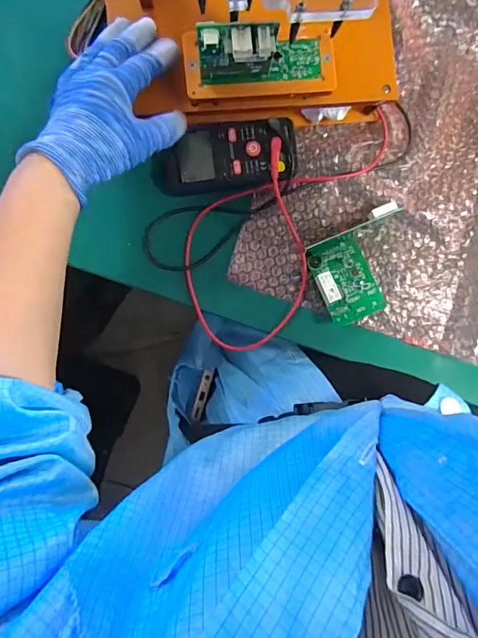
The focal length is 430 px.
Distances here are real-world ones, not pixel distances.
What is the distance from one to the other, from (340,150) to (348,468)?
30.9 centimetres

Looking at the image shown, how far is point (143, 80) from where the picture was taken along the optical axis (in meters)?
0.315

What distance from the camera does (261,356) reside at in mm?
468

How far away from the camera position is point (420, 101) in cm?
41.4

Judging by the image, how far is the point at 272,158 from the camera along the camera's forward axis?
0.385m

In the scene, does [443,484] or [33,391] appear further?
[33,391]

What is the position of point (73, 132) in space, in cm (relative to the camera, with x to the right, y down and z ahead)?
(-11.2, -12.8, 28.8)

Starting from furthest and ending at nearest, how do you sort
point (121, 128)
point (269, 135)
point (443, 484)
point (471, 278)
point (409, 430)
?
point (471, 278)
point (269, 135)
point (121, 128)
point (409, 430)
point (443, 484)

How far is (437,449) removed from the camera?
22.7cm

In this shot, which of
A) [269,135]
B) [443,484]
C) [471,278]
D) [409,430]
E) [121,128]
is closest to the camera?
[443,484]

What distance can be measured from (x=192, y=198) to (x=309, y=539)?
0.307 meters

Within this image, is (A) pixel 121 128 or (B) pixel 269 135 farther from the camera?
(B) pixel 269 135

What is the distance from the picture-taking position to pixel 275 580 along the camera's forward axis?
18.7cm

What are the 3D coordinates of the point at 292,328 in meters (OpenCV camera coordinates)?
(0.055, 0.007, 0.434)

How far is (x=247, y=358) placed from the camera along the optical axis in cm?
47.6

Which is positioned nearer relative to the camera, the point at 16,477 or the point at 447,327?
the point at 16,477

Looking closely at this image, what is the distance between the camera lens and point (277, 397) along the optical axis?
1.361 feet

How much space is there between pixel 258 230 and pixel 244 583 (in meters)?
0.304

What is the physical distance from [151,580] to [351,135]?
39.8 centimetres

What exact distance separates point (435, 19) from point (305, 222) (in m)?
0.246

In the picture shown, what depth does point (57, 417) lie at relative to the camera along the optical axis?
0.903ft

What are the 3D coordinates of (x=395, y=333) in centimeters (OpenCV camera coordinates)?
(16.0, 1.2, 43.3)

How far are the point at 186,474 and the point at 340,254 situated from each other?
0.805 ft
